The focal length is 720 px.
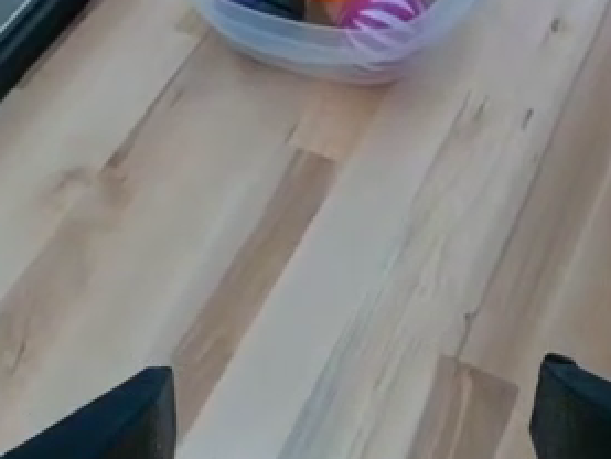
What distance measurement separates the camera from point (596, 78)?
0.430m

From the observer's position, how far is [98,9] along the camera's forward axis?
500 millimetres

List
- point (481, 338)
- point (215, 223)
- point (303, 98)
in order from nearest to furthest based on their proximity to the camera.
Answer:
point (481, 338), point (215, 223), point (303, 98)

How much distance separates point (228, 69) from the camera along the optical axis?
0.459 meters

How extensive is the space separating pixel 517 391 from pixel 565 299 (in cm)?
5.6

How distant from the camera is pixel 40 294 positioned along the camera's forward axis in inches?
15.05

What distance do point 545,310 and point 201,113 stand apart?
23.0 cm

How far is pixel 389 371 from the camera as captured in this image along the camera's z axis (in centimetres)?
34.4

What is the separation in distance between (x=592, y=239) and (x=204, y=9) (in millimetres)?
255

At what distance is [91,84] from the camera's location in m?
0.462

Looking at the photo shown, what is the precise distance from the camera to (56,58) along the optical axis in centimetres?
47.8

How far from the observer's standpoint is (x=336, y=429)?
331 millimetres

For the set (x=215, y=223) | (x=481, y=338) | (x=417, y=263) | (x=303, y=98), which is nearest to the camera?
(x=481, y=338)

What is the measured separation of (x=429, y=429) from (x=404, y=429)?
0.036ft

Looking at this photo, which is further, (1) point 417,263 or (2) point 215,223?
(2) point 215,223

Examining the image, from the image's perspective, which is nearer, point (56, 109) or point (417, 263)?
point (417, 263)

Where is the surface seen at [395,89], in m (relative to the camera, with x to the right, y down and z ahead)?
(0.054, -0.084, 0.438)

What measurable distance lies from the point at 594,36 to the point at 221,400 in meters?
0.314

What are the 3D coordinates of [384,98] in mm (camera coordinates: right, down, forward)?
(47, -78, 436)

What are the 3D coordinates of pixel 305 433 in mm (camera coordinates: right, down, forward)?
(0, 96, 331)

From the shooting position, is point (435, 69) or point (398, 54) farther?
point (435, 69)

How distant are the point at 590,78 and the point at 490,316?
0.558ft

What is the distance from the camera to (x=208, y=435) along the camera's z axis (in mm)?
333
